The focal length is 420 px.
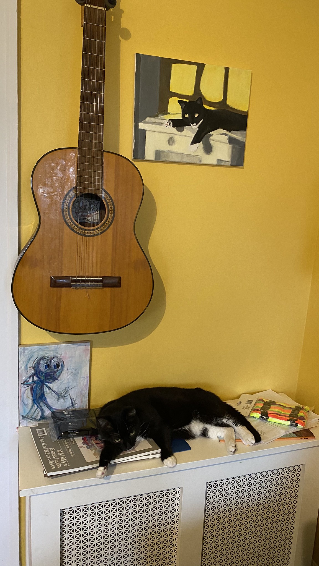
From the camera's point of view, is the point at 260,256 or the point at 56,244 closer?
the point at 56,244

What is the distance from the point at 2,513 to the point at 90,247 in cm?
101

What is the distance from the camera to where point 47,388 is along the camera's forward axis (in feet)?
4.93

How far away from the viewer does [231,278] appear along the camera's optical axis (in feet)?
5.64

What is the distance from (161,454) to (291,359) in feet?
2.71

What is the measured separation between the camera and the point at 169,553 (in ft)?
4.66

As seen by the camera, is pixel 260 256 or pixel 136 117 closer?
pixel 136 117

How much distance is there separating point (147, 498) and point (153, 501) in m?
0.03

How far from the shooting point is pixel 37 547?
1.23 metres

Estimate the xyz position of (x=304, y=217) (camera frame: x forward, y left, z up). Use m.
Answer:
(1.79, -0.61, 0.28)

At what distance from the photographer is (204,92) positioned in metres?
1.51

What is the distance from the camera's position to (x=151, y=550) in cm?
140

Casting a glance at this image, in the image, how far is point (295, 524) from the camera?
5.34 feet

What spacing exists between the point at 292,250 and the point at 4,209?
3.77 feet

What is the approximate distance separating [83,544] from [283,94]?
173 cm

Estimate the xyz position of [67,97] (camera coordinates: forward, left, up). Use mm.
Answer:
(1375, 298, 604)

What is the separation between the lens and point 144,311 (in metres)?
1.53

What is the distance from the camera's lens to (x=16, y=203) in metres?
1.37

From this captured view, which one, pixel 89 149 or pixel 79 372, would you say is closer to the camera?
pixel 89 149

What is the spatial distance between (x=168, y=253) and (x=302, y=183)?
65cm

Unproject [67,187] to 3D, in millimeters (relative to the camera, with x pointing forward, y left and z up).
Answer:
(1295, 283, 293)
